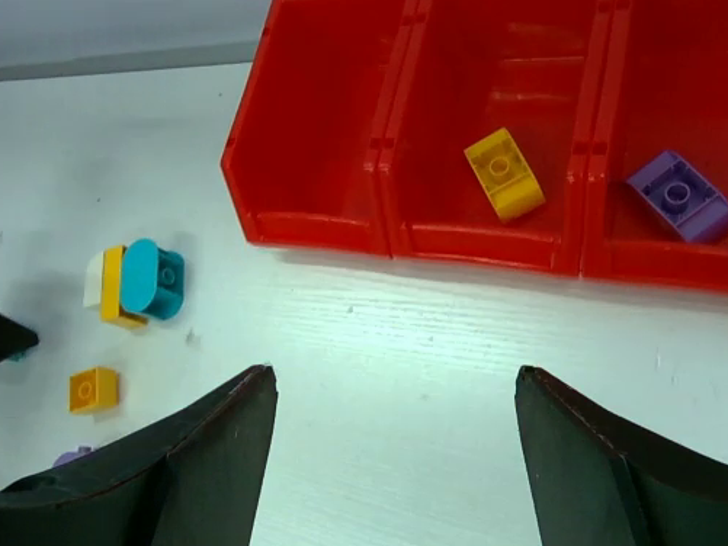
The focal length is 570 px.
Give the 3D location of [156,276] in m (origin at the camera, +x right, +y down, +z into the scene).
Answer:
(-0.163, 0.003, 0.458)

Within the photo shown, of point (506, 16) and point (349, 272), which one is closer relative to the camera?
point (506, 16)

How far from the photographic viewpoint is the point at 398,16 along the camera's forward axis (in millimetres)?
401

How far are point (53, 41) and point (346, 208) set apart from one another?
453 mm

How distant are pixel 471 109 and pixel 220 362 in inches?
10.53

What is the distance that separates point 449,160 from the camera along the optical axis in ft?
1.334

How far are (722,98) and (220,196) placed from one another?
38.0cm

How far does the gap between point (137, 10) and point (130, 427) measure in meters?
0.392

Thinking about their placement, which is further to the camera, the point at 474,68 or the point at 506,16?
the point at 474,68

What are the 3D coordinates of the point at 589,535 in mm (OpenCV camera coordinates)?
(37, 43, 90)

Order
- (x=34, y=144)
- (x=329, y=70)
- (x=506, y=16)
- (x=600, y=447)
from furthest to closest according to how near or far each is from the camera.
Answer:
1. (x=34, y=144)
2. (x=329, y=70)
3. (x=506, y=16)
4. (x=600, y=447)

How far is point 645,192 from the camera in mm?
329

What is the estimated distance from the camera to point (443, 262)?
394 millimetres

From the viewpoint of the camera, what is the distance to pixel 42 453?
0.493 meters

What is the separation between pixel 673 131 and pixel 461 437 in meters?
0.234

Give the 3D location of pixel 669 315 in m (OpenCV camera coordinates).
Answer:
(0.178, 0.025, 0.323)

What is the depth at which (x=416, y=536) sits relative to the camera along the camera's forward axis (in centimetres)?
34.3

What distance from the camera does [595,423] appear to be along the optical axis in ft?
0.322

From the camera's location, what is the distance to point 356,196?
43.7cm

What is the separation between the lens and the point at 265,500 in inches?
15.47

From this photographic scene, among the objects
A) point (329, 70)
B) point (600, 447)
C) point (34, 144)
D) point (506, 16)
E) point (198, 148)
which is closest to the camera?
point (600, 447)

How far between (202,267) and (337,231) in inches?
5.91

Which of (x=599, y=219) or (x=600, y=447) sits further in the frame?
(x=599, y=219)
